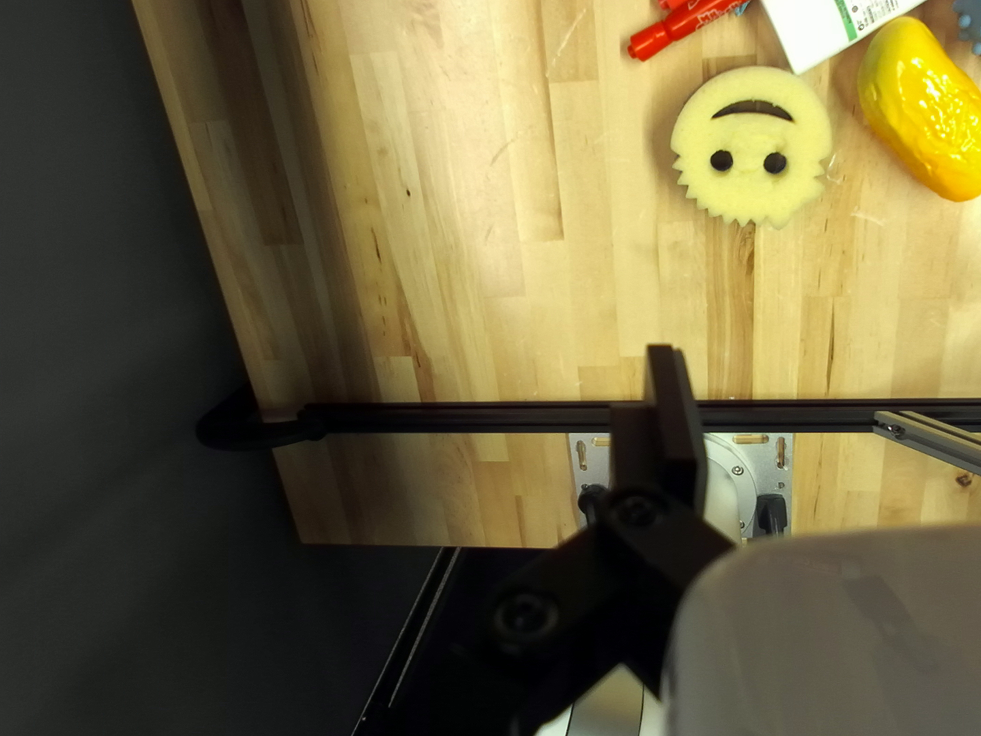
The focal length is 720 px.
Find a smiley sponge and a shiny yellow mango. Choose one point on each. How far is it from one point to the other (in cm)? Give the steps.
Smiley sponge: at (751, 131), depth ≈ 46.6 cm
Shiny yellow mango: at (933, 118), depth ≈ 43.7 cm
Difference across the image ≈ 10.3 cm
Depth difference = 46.6 - 43.7 = 2.9 cm
Straight-line distance = sqrt(difference across the image^2 + depth difference^2) = sqrt(10.3^2 + 2.9^2) = 10.7 cm
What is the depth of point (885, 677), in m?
0.064
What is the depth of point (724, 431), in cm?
59.3
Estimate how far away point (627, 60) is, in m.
0.490
